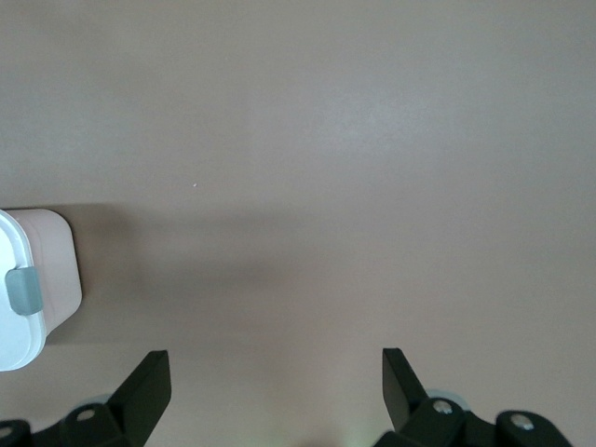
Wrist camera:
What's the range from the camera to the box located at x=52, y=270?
Somewhere near 22 inches.
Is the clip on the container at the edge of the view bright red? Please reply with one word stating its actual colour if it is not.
Grey
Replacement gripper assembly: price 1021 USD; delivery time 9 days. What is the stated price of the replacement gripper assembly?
The stated price of the replacement gripper assembly is 1021 USD.
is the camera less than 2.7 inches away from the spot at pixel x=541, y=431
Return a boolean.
false
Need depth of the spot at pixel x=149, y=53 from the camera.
The spot at pixel x=149, y=53 sits about 22 inches away.
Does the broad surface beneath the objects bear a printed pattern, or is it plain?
The surface is plain, with no printed pattern.
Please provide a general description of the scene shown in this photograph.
A pale container with rounded corners and a clip sits on a flat surface, partly cut off by the left edge of the view. Two black gripper fingers extend into the frame from the bottom. The rest of the surface is largely empty.
